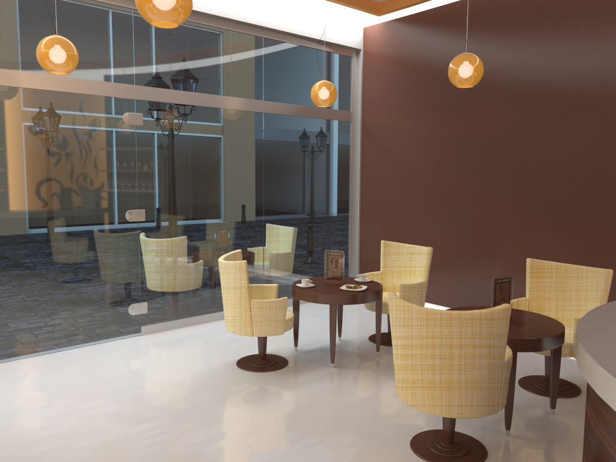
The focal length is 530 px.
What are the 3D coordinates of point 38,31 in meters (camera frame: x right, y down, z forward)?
(-2.46, -1.82, 4.86)

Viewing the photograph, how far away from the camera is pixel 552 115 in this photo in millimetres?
5459

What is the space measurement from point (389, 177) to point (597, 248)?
113 inches

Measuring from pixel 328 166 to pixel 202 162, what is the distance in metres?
1.98

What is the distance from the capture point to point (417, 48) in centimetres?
680

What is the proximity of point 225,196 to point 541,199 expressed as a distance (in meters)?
3.50

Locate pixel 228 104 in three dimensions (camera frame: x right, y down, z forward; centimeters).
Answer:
(-92, -148, 623)

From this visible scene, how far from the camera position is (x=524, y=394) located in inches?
167

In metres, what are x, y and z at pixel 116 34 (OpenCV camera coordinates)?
(-1.91, -1.96, 5.32)

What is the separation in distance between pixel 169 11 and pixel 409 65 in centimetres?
480

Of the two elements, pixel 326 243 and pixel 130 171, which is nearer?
pixel 130 171

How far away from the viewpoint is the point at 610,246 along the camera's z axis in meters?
5.02

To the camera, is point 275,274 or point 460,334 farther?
point 275,274

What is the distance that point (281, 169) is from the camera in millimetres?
6826

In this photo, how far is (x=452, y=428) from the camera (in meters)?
3.35

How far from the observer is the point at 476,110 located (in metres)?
6.20

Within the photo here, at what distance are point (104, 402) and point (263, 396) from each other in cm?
121

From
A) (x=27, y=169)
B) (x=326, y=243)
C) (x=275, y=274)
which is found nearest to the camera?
(x=27, y=169)

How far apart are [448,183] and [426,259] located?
60.8 inches

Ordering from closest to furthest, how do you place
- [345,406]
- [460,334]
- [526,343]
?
[460,334] → [526,343] → [345,406]

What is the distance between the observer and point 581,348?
1.98 m

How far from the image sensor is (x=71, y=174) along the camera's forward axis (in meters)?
5.15

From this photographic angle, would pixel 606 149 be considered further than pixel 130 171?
No
